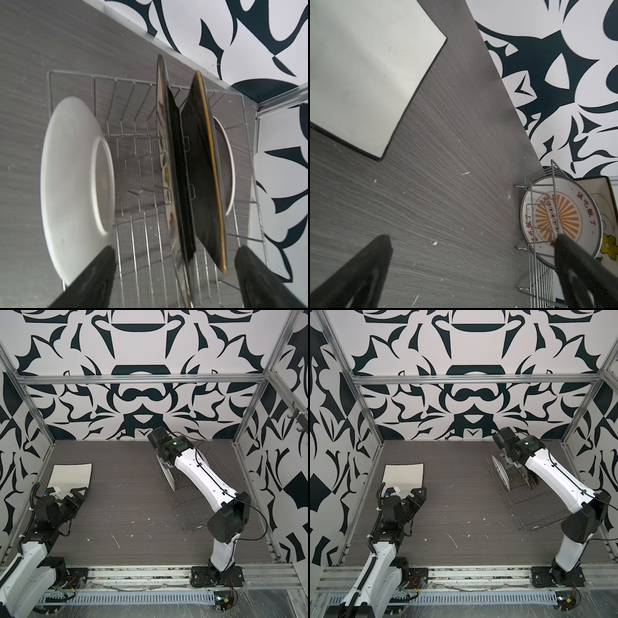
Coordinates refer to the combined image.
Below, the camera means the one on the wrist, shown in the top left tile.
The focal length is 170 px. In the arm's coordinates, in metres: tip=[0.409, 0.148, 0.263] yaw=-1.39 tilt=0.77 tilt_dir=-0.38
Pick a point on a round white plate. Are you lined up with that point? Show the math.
Round white plate: pixel (69, 173)
Spot straight below the gripper: (110, 207)
Gap right in the picture ≈ -0.058 m
Gap up in the picture ≈ 0.045 m
Picture right, in the arm's axes = (cos(yaw), sin(yaw)) = (cos(-1.39), sin(-1.39)) = (0.180, -0.984)
Picture up, in the arm's axes = (-sin(yaw), cos(yaw)) = (0.984, 0.180)
Move = gap right · picture right + gap up · picture up = -0.058 · (0.180, -0.984) + 0.045 · (0.984, 0.180) = (0.034, 0.065) m
Goal = tip + move = (0.409, 0.148) + (0.034, 0.065) = (0.443, 0.213) m
Length of the move = √(0.034² + 0.065²) = 0.073 m
Lined up (within 0.02 m)? 0.073 ≥ 0.02, so no
